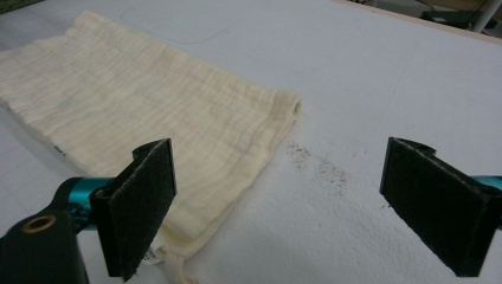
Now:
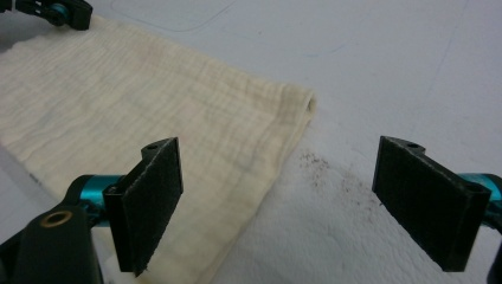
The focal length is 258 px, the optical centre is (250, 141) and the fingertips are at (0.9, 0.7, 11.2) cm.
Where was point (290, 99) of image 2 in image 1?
[281, 101]
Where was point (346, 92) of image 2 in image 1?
[324, 101]
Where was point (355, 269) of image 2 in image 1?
[329, 227]
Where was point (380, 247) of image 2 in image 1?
[347, 212]
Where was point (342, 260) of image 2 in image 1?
[319, 221]
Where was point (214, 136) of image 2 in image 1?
[218, 126]
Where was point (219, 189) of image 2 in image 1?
[222, 166]
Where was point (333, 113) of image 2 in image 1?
[313, 116]
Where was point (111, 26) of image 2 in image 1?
[123, 32]
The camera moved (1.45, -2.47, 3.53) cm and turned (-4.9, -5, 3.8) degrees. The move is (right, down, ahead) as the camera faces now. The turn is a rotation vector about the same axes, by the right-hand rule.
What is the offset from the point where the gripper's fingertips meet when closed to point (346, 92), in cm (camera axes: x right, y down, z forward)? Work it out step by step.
In image 1: (324, 101)
Lens distortion: small
Corrected for the turn = (324, 101) rotated by (4.9, 5, -3.8) degrees = (347, 71)
Disparity in y = 71 - 92 = -21 px
Pixels from centre = 71 - 141 = -70 px
Depth = (focal length × move down - pixels from centre × move ahead) / disparity = (258 × (-2.47) - (-70) × 3.53) / (-21) = (-637.26 - (-247.1)) / (-21) = -390.16 / (-21) = 18.6 cm
Right of the camera = (x - centre x) × depth / focal length = (346 - 250) × 18.6 / 258 = 6.9 cm
Down from the camera = (y - centre y) × depth / focal length = (92 - 141) × 18.6 / 258 = -3.5 cm
From the fingertips = (right, down, depth) - fingertips = (6.9, -3.5, 18.6) - (0.9, 0.7, 11.2) = (6.0, -4.2, 7.4) cm
If I closed now, would that point be between the fingertips? no
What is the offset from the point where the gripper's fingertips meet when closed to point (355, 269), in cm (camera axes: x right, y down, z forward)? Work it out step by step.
In image 1: (329, 227)
Lens distortion: small
Corrected for the turn = (329, 227) rotated by (4.9, 5, -3.8) degrees = (357, 199)
Disparity in y = 199 - 269 = -70 px
Pixels from centre = 199 - 141 = 58 px
Depth = (focal length × move down - pixels from centre × move ahead) / disparity = (258 × (-2.47) - 58 × 3.53) / (-70) = (-637.26 - 204.74) / (-70) = -842 / (-70) = 12.0 cm
Right of the camera = (x - centre x) × depth / focal length = (355 - 250) × 12.0 / 258 = 4.9 cm
Down from the camera = (y - centre y) × depth / focal length = (269 - 141) × 12.0 / 258 = 6.0 cm
From the fingertips = (right, down, depth) - fingertips = (4.9, 6.0, 12.0) - (0.9, 0.7, 11.2) = (4.0, 5.3, 0.8) cm
If I closed now, would that point be between the fingertips? no
